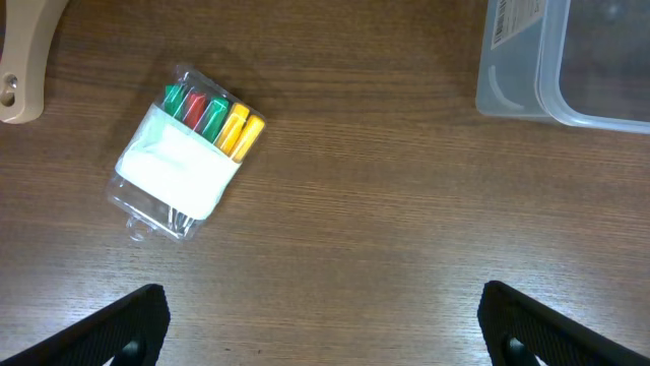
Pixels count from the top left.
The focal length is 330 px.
**Question:** Direction in the image for moving the label to the container located at column 199, row 130? Answer up or down.
**Answer:** down

**Question:** How must the wooden handle located at column 33, row 14 translate in the camera frame (left/right, up/down, forward/back) to arrive where the container located at column 199, row 130 is? Report lengths in cm.
**Answer:** right: 11.2, down: 7.8, forward: 0.1

**Question:** Hey, quick question: would the container located at column 199, row 130 be too wide for the gripper if the fingers open to 10 cm?
**Answer:** No.

**Question:** Getting the container located at column 199, row 130 to the label means moving it which way on screen, right or left?
**Answer:** right

